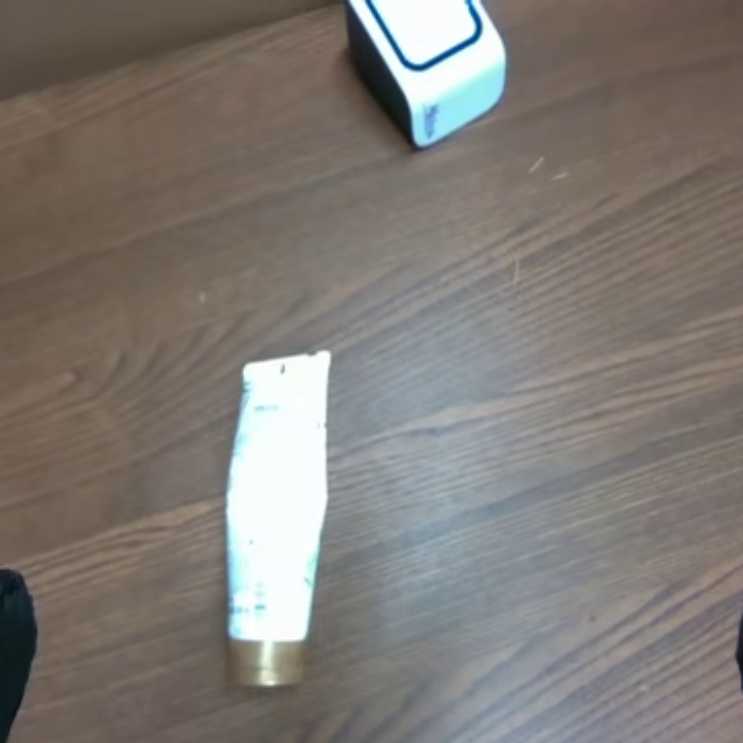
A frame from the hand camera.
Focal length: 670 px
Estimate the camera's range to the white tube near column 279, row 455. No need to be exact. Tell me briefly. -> Close to 18 inches.
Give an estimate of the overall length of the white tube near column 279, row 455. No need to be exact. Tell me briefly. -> It measures roughly 8 inches.
